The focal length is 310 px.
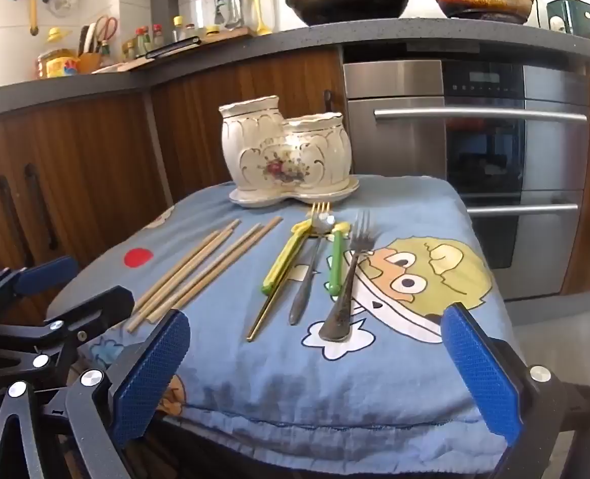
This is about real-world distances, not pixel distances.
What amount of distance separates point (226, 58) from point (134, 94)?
24.8cm

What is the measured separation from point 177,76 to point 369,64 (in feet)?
1.374

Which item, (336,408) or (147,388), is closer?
(147,388)

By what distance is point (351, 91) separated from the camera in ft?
1.865

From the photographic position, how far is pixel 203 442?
196 mm

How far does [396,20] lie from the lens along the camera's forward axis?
1.498 feet

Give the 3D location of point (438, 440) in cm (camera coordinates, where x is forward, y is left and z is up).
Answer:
(13.3, -7.6, -11.3)

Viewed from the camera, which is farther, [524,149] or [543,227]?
[543,227]

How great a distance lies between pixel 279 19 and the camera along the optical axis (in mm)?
988

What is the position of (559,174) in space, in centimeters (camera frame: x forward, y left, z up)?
(52.1, -61.1, 14.3)

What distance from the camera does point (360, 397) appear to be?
6.18 inches

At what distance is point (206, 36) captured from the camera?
513 mm

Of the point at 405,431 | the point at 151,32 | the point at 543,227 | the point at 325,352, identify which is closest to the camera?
the point at 405,431

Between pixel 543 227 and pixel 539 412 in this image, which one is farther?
pixel 543 227

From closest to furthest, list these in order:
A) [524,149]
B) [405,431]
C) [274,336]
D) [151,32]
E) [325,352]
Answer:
[405,431]
[325,352]
[274,336]
[524,149]
[151,32]

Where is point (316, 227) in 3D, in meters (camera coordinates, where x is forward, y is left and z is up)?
(0.346, -0.024, 0.013)

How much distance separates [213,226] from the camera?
39.6 cm

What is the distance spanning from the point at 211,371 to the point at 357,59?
618mm

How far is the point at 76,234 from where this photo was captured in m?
0.485

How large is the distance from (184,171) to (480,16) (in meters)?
0.912

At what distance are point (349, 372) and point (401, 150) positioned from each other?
0.537 meters

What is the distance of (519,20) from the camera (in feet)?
1.784

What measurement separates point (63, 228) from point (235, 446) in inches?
19.38
